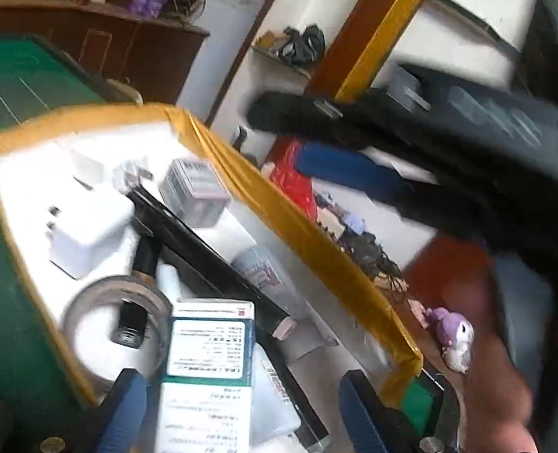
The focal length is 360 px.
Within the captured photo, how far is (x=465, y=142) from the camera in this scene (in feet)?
0.29

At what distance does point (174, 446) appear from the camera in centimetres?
9.5

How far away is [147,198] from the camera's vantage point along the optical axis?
0.643 ft

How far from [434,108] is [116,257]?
6.44 inches

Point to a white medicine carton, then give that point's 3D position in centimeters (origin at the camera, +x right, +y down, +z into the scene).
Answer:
(208, 397), at (-2.3, 5.7, 10.9)

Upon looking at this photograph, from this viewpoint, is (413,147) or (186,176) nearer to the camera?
(413,147)

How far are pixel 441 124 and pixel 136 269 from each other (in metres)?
0.15

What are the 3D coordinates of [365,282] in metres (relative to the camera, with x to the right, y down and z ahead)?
(0.055, 0.034, 0.221)

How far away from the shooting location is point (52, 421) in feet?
0.36

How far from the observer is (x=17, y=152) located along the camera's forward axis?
179mm

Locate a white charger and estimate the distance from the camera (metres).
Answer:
(89,234), 0.150 metres

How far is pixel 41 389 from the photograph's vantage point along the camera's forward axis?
11.7 centimetres

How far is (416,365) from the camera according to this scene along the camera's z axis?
19.7cm

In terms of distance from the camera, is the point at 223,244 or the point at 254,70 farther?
the point at 254,70

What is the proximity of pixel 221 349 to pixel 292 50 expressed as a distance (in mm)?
1132

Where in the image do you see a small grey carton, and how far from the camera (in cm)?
(194,187), 22.4 cm

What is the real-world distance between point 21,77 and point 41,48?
0.15m

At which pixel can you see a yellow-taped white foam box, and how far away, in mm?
[293,228], 244 mm

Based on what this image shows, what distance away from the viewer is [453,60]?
0.93 meters

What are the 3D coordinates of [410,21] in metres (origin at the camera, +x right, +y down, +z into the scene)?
(0.420, -0.649, 0.933)

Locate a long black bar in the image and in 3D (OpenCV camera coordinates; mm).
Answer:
[211, 263], at (-34, 19, 179)

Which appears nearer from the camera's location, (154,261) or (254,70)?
(154,261)
